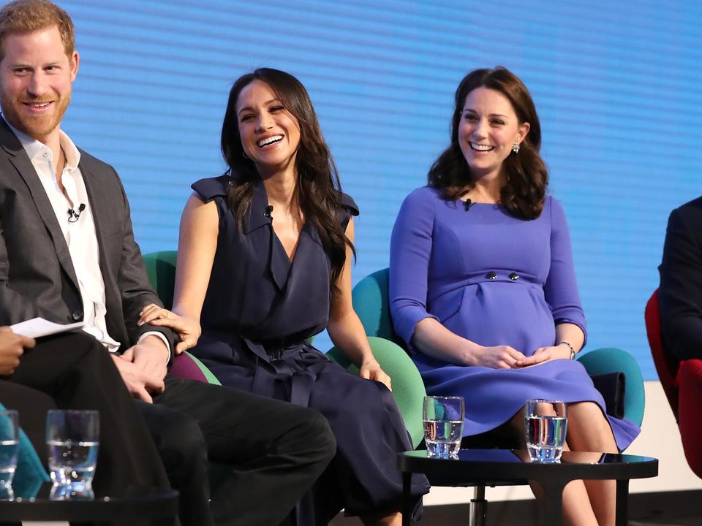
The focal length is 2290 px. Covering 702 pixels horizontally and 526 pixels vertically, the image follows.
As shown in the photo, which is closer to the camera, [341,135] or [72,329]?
[72,329]

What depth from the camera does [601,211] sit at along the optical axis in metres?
10.3

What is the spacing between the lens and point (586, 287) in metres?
10.2

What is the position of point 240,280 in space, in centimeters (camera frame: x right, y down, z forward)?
(-30, 5, 630)

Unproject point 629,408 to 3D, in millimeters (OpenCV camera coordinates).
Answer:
(855, 445, 7012)

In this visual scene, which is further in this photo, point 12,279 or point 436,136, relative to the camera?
point 436,136

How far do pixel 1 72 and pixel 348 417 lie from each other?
127 cm

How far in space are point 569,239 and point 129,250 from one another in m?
2.28

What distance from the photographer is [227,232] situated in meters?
6.35

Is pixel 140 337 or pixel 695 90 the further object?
pixel 695 90

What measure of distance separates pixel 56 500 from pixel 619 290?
24.6 ft

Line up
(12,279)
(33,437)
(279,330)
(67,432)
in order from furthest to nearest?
(279,330) > (12,279) > (33,437) > (67,432)

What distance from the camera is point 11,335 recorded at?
437 centimetres

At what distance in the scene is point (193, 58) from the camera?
806 centimetres

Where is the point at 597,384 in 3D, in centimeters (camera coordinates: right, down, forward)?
(77, 38, 718)

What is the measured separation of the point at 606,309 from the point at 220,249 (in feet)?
13.9

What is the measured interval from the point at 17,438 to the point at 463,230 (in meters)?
3.98

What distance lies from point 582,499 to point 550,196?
1972mm

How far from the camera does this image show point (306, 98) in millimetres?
6633

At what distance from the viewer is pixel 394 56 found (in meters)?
9.08

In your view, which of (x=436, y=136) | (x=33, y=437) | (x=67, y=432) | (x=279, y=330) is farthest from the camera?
(x=436, y=136)

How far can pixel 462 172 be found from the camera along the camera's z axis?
7697 mm

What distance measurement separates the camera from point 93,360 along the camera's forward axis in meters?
4.31
